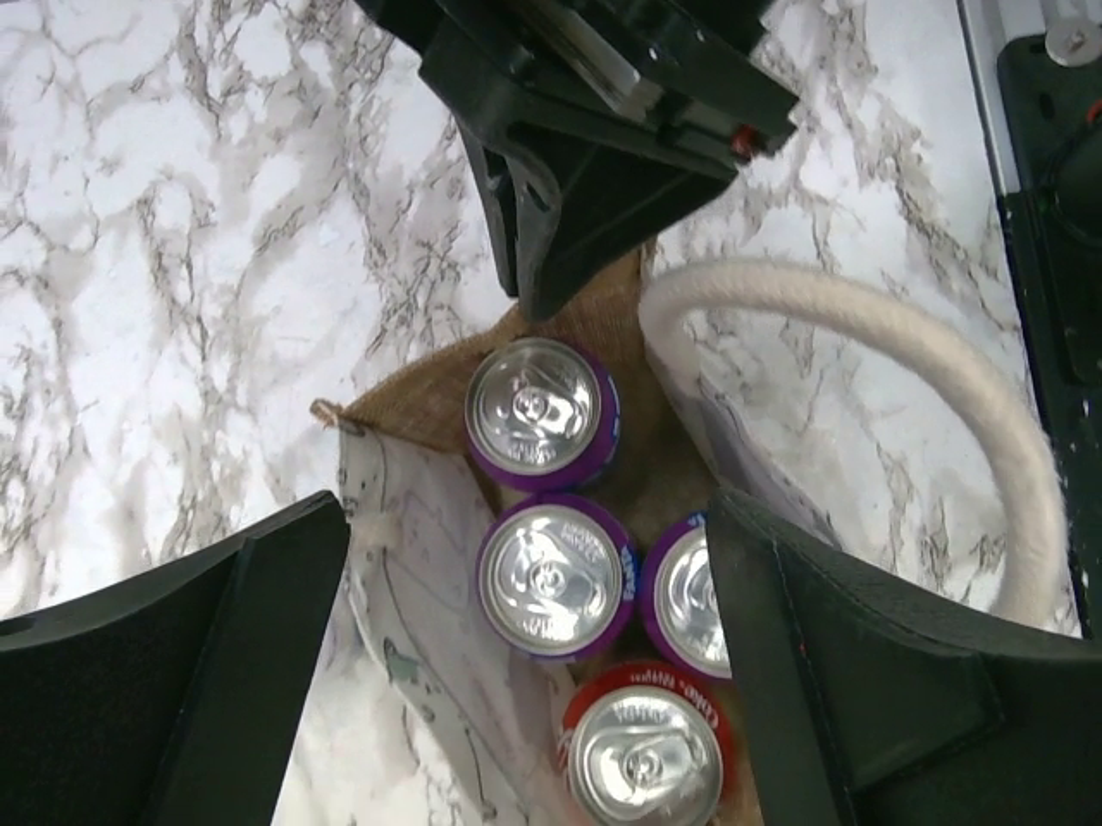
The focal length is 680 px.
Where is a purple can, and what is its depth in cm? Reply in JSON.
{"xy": [679, 606], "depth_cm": 24.5}
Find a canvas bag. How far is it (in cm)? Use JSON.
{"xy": [419, 506], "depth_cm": 28.0}
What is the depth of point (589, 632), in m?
0.25
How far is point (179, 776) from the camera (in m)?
0.08
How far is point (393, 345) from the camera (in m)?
0.40
